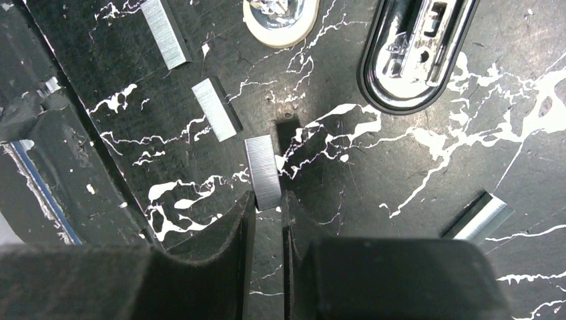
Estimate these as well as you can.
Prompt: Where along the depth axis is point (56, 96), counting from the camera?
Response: 0.196 meters

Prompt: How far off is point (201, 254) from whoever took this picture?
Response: 0.068 meters

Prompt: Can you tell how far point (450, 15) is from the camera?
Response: 0.107 meters

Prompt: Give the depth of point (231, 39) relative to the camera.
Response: 0.156 meters

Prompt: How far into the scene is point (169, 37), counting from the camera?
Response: 0.156 meters

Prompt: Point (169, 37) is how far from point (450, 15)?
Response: 0.135 meters

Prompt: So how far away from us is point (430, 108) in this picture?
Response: 0.144 meters

